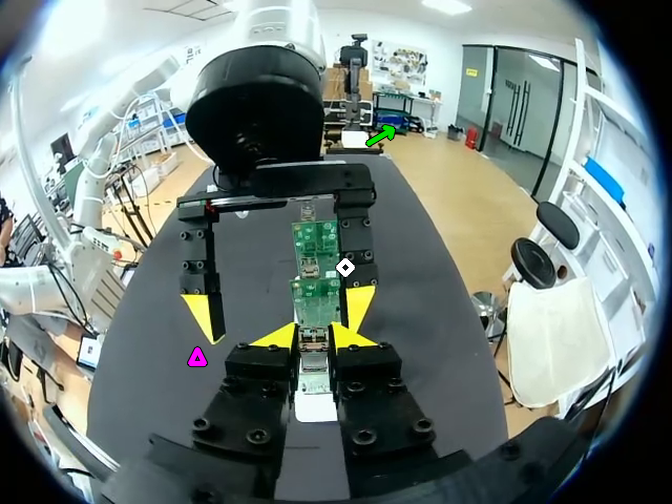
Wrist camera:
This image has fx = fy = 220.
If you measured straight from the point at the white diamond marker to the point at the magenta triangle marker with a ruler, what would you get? Somewhere around 27.5 cm.
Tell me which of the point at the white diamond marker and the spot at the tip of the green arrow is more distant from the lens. Looks like the spot at the tip of the green arrow.
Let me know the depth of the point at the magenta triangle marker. Looks like 25.7 cm.
